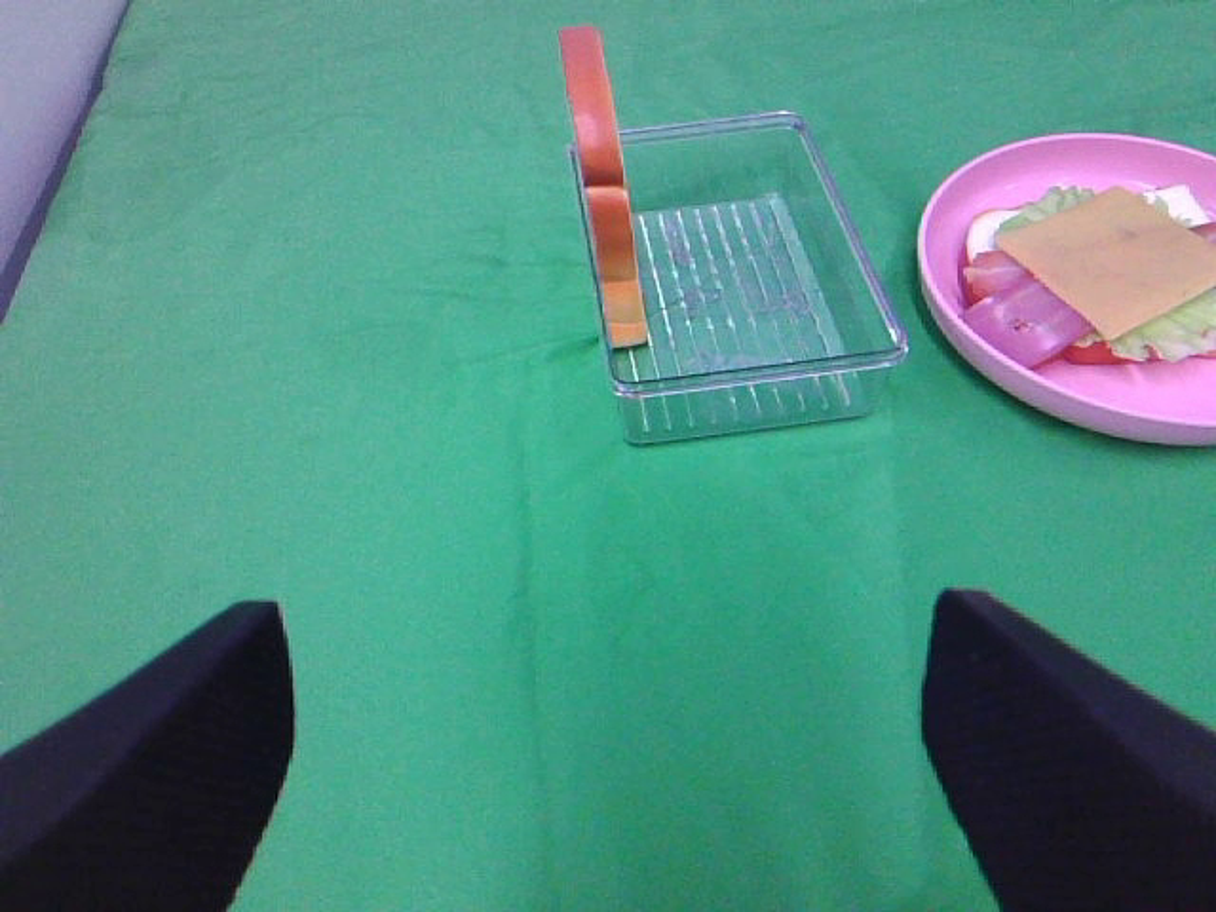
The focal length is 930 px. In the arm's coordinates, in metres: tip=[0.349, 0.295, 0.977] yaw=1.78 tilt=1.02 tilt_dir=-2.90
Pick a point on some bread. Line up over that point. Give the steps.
Bread: pixel (603, 181)
Going straight down, the gripper lands: below the image
Gap right in the image: about -0.005 m
Gap up in the image: about 0.281 m
Image right, in the arm's axes = (cos(yaw), sin(yaw)) = (cos(1.78), sin(1.78)) = (-0.208, 0.978)
Image up, in the arm's axes = (-sin(yaw), cos(yaw)) = (-0.978, -0.208)
Move = gap right * image right + gap up * image up = -0.005 * (-0.208, 0.978) + 0.281 * (-0.978, -0.208) = (-0.274, -0.063) m
New position = tip + move = (0.349, 0.295) + (-0.274, -0.063) = (0.075, 0.232) m
Length of the move = sqrt((-0.274)^2 + (-0.063)^2) = 0.281 m
Already lined up (within 0.02 m)? 0.281 >= 0.02, so no
